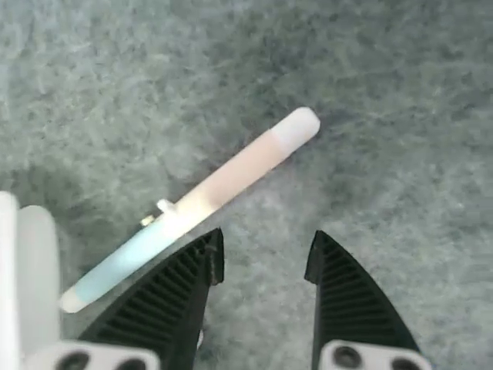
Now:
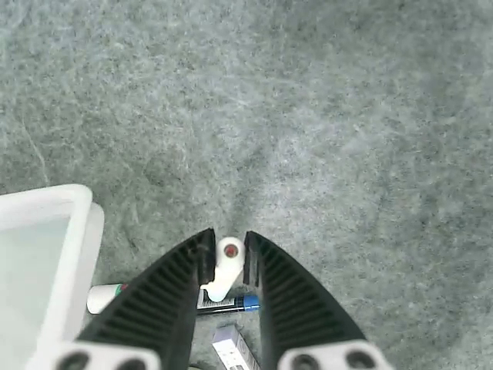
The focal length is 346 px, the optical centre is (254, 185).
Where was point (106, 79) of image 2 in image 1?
[148, 113]
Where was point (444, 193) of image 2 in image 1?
out of view
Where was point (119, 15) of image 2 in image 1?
[156, 10]
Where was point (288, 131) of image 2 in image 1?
[465, 151]
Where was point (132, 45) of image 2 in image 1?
[181, 53]
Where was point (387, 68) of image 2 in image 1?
out of view
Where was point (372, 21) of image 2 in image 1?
out of view
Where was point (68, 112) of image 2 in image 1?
[99, 171]
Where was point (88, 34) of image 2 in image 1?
[113, 49]
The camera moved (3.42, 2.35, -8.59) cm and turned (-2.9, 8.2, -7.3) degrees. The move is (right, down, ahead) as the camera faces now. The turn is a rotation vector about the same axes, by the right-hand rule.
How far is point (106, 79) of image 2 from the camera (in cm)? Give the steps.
Same point in image 1: (148, 113)
Lens distortion: small
Without the rotation = (148, 113) rotated by (2.9, -8.2, 7.3) degrees = (101, 73)
Shift in y = 73 − 79 = -6 px, too small to triangulate
Estimated depth ≈ 21.6 cm
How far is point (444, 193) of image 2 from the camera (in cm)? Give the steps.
Same point in image 1: out of view, so can't triangulate
Estimated depth ≈ 21.1 cm
